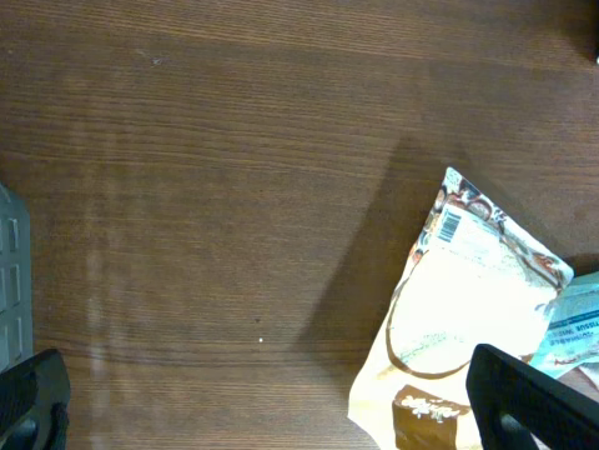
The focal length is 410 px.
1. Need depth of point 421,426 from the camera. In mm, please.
About 331 millimetres.
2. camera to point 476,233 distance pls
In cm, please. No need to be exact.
I'd say 33 centimetres.
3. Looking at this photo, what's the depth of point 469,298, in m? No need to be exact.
Looks like 0.33 metres.
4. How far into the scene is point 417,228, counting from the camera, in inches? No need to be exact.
The camera is 14 inches from point 417,228.
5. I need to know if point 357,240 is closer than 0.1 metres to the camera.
no
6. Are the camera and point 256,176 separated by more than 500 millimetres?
no
